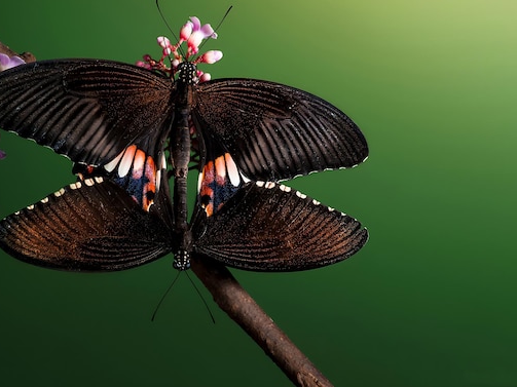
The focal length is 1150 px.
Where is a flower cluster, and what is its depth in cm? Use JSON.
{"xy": [189, 54], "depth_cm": 28.3}
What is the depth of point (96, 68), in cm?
26.3
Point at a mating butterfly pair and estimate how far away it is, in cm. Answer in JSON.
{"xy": [140, 152], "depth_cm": 26.5}
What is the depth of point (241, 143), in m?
0.269
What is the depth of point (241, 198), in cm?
26.1
